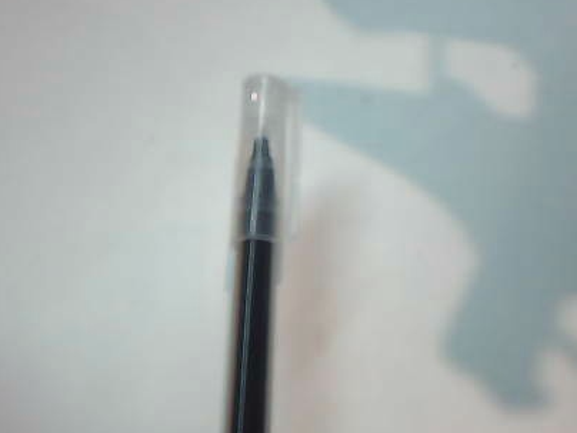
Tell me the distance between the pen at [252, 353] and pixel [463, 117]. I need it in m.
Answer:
0.089 meters.
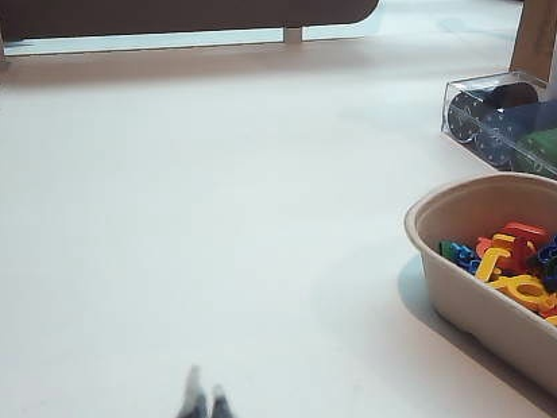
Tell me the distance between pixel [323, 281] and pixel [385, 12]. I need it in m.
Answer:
0.587 meters.
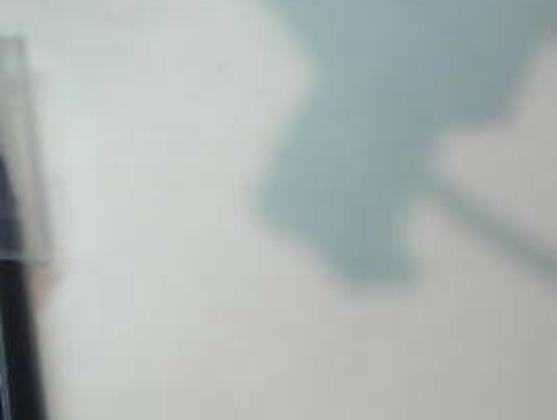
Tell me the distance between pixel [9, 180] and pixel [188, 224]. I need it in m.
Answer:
0.025 meters.
